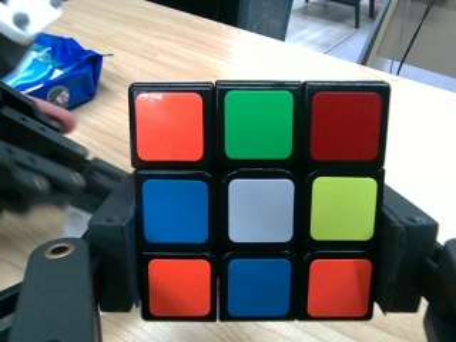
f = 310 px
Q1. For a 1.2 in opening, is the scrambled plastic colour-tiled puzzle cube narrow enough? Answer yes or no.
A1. no

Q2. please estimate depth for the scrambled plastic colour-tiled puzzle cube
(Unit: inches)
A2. 2.9 in

